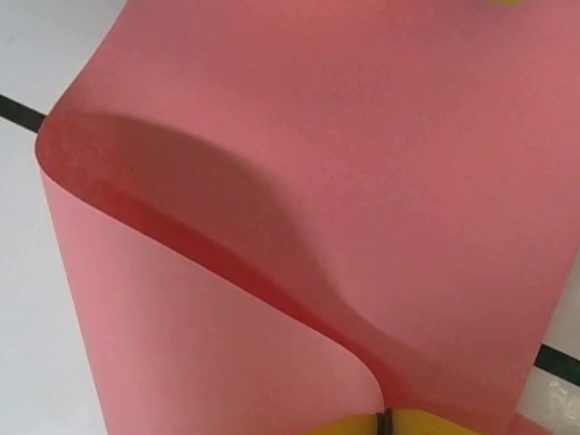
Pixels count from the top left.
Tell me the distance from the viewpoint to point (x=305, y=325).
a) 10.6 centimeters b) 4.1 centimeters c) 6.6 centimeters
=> a)
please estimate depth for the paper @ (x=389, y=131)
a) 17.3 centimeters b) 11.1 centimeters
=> b)
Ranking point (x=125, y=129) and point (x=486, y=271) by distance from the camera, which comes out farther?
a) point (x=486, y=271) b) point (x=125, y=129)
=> b)
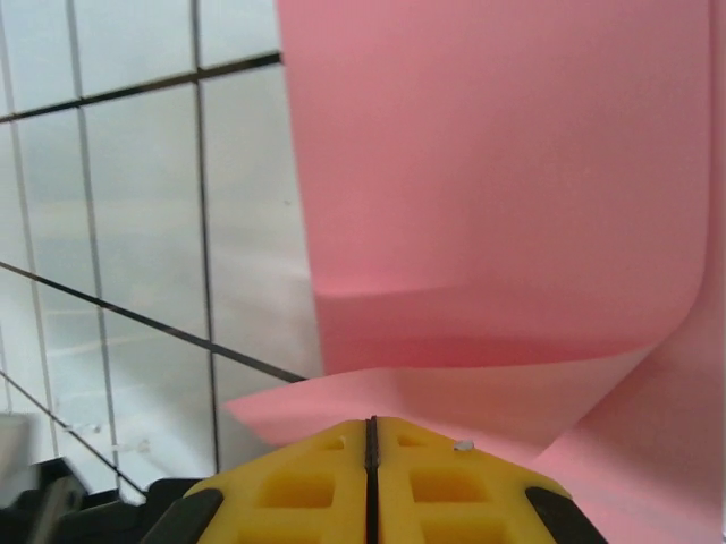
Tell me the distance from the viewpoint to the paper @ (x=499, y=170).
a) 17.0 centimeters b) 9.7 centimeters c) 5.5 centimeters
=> b)
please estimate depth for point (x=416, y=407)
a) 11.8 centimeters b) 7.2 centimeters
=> a)
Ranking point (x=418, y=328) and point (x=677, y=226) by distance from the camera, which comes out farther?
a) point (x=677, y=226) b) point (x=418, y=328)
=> b)
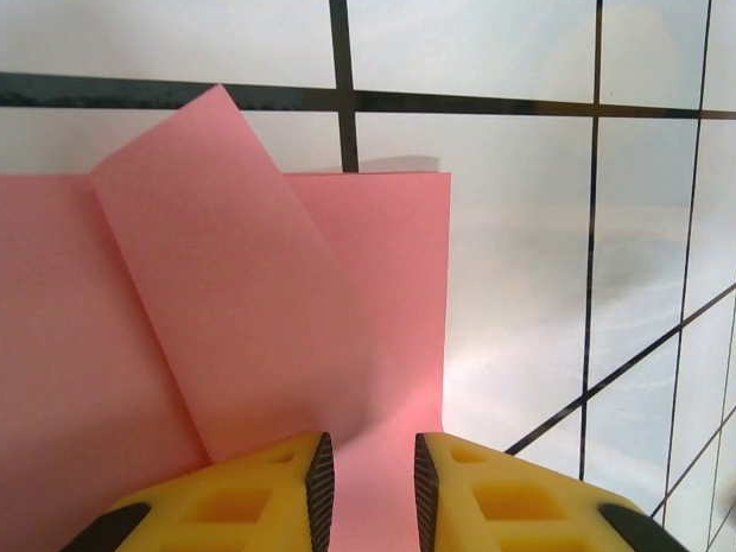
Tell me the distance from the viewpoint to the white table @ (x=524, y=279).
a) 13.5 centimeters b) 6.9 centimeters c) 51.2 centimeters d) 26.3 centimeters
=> a)
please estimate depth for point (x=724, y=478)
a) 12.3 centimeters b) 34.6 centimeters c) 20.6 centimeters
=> b)
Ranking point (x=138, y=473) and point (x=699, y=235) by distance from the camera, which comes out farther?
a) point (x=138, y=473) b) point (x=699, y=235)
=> b)
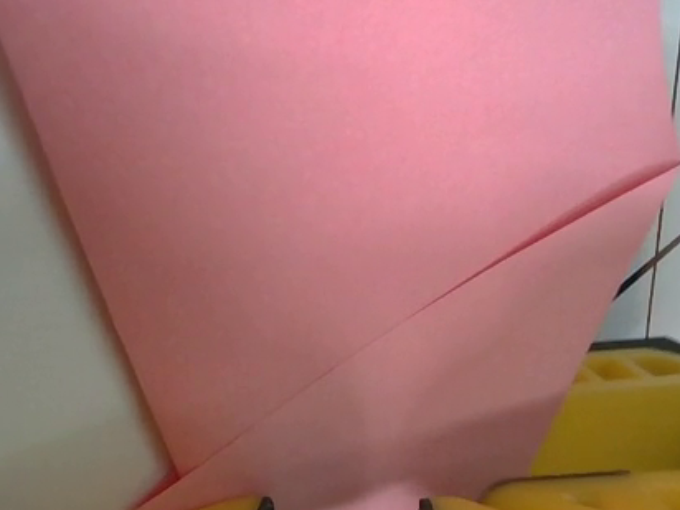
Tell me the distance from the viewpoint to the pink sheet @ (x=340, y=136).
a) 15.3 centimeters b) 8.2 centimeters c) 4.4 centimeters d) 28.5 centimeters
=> b)
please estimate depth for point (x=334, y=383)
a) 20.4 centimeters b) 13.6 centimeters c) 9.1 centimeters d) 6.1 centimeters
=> c)
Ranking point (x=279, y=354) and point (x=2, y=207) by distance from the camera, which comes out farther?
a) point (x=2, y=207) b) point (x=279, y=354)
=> b)
